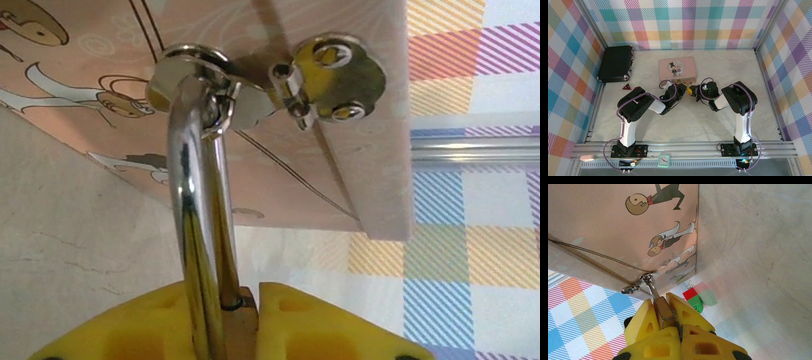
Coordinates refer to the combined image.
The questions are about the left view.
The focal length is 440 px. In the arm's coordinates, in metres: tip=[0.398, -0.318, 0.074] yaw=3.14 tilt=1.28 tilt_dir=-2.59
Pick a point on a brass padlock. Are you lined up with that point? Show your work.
Brass padlock: at (246, 314)
Spot straight below the gripper: (43, 291)
Error right in the image ≈ -0.018 m (as if seen from straight overhead; perspective puts the point's pixel right of the landing spot)
Error up in the image ≈ 0.005 m (as if seen from straight overhead; perspective puts the point's pixel below the landing spot)
Image right, in the arm's axes = (cos(yaw), sin(yaw)) = (cos(3.14), sin(3.14)) = (-1.000, 0.002)
Image up, in the arm's axes = (-sin(yaw), cos(yaw)) = (-0.002, -1.000)
Move = error right × image right + error up × image up = -0.018 × (-1.000, 0.002) + 0.005 × (-0.002, -1.000) = (0.018, -0.005) m
Goal = tip + move = (0.398, -0.318) + (0.018, -0.005) = (0.416, -0.323) m
Distance to move = √(0.018² + (-0.005)²) = 0.019 m
Lined up (within 0.02 m)? 0.019 < 0.02, so yes
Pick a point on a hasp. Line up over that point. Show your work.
Hasp: at (319, 82)
Spot straight below the gripper: (43, 291)
Error right in the image ≈ -0.024 m (as if seen from straight overhead; perspective puts the point's pixel right of the landing spot)
Error up in the image ≈ 0.042 m
Image right, in the arm's axes = (cos(yaw), sin(yaw)) = (cos(3.14), sin(3.14)) = (-1.000, 0.002)
Image up, in the arm's axes = (-sin(yaw), cos(yaw)) = (-0.002, -1.000)
Move = error right × image right + error up × image up = -0.024 × (-1.000, 0.002) + 0.042 × (-0.002, -1.000) = (0.024, -0.042) m
Goal = tip + move = (0.398, -0.318) + (0.024, -0.042) = (0.422, -0.360) m
Distance to move = √(0.024² + (-0.042)²) = 0.048 m
Lined up before the move (within 0.02 m)? 0.048 ≥ 0.02, so no
